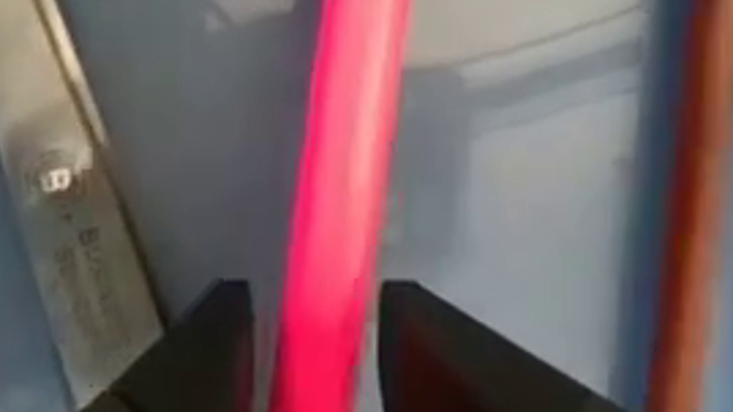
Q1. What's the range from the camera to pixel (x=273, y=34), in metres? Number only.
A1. 0.11

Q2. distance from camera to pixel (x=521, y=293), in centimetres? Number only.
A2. 13

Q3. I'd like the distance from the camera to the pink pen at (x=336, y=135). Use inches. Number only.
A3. 4

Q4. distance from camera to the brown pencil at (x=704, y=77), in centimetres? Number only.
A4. 12

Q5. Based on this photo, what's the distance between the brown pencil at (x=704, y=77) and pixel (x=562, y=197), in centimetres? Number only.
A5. 2

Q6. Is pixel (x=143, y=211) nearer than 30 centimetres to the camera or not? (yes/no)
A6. Yes.

